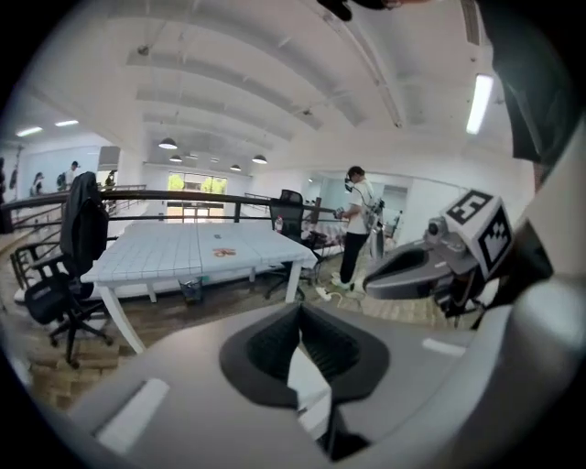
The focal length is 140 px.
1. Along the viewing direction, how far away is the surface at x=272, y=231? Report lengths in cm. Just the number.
123.4
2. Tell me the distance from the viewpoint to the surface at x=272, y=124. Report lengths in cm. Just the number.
386.0
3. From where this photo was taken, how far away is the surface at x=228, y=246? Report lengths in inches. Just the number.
29.6
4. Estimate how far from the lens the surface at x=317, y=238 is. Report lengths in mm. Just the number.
1653
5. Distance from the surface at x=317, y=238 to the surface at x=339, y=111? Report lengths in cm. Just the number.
343.8
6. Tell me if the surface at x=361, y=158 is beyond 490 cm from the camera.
nope
